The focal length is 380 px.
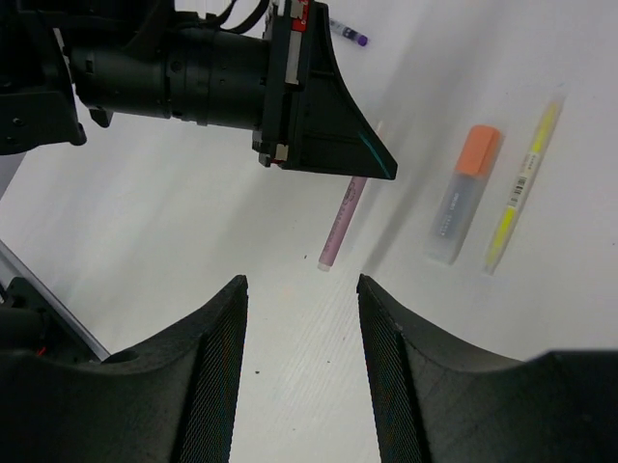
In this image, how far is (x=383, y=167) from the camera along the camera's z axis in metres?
0.267

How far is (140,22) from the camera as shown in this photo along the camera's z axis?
0.187m

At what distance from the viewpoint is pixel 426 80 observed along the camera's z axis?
1.146ft

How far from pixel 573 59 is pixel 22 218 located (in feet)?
2.345

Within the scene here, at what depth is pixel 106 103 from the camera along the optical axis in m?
0.212

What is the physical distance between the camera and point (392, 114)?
0.355 meters

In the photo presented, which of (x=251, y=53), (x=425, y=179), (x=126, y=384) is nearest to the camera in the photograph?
(x=126, y=384)

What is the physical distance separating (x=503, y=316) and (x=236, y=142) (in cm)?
31.8

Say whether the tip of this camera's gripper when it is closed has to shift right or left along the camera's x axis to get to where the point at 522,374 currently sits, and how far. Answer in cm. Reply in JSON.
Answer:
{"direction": "right", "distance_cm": 2.6}

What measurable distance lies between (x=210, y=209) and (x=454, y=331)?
27.6 centimetres

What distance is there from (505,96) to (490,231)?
0.117 meters

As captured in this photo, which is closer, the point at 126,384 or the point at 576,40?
the point at 126,384

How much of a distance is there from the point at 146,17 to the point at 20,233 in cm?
53.1

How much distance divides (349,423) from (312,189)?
211mm

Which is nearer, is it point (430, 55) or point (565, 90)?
point (565, 90)

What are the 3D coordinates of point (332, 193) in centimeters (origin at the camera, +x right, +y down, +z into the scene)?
(2.4, -3.7, 36.1)

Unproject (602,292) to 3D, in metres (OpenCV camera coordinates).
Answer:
(0.203, 0.041, 0.257)

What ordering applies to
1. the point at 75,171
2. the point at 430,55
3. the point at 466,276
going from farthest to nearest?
the point at 75,171 → the point at 430,55 → the point at 466,276

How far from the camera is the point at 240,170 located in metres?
0.415

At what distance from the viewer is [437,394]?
0.192 feet

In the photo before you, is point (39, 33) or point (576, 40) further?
point (576, 40)

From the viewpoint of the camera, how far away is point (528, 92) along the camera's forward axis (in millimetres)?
309

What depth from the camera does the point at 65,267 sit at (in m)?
0.503

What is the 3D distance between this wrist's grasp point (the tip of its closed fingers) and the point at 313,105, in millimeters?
131

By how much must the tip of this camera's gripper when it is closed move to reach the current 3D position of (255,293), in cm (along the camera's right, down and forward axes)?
(-4.9, 3.9, 22.1)

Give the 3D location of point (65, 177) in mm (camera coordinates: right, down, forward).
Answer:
(-358, -82, 553)

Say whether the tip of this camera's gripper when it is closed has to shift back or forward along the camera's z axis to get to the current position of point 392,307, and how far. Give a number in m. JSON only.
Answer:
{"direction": "back", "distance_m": 0.039}
